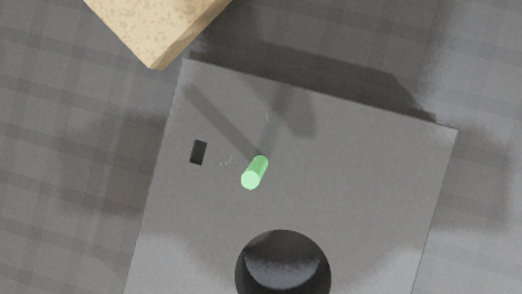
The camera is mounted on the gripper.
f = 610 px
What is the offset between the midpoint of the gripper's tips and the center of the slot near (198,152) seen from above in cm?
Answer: Approx. 4.7cm
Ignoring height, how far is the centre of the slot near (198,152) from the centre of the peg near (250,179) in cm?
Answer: Approx. 2.2cm
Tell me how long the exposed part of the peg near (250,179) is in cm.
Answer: Approx. 4.2cm
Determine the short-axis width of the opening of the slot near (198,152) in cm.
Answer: Approx. 0.5cm
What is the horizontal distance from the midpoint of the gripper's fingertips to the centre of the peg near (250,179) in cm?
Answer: Approx. 3.2cm
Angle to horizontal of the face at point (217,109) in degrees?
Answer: Approx. 0 degrees
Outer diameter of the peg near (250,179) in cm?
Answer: Approx. 0.5cm
